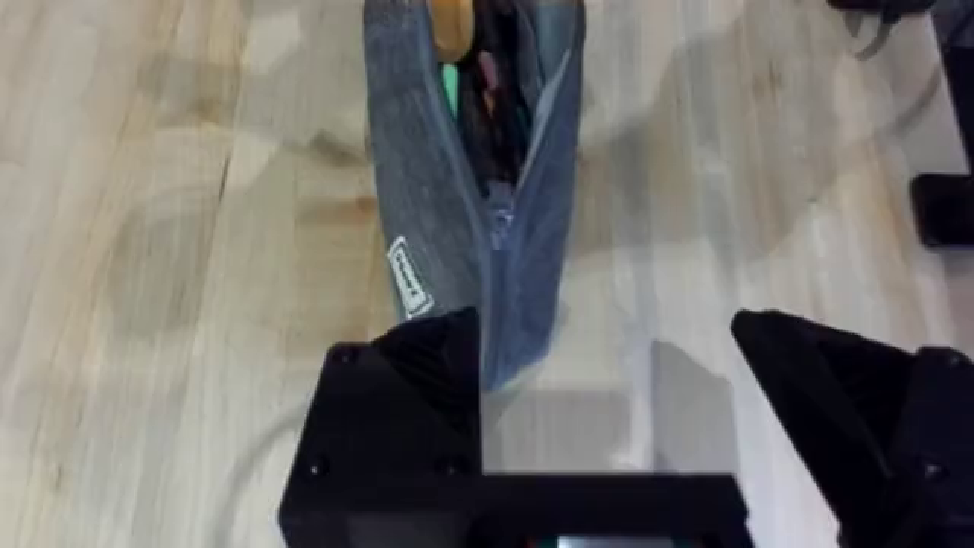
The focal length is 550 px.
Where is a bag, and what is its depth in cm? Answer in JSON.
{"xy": [475, 230], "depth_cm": 21.9}
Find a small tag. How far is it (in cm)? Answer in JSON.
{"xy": [417, 299], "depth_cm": 25.9}
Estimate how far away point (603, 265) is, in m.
0.314
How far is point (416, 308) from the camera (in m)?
0.260
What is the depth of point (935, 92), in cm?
35.3
